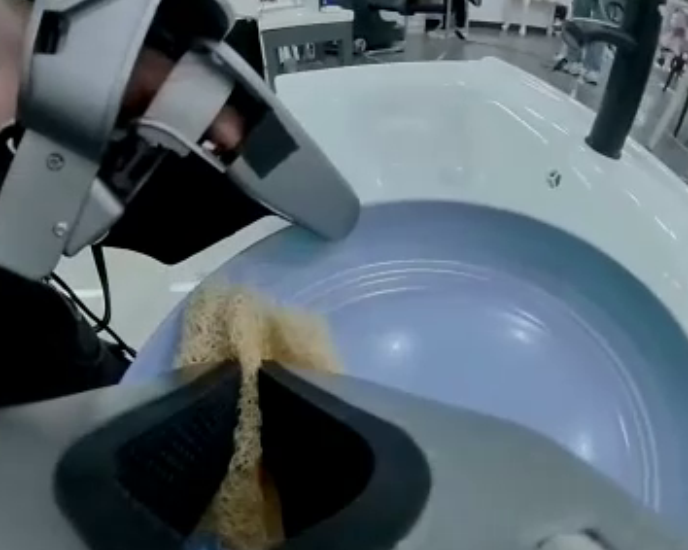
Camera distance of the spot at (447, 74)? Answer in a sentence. The distance from the camera to the spot at (447, 74) is 16.0 in.
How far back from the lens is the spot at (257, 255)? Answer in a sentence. The spot at (257, 255) has a depth from the camera of 5.0 in.
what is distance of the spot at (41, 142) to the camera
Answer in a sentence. The spot at (41, 142) has a depth from the camera of 2.0 in.
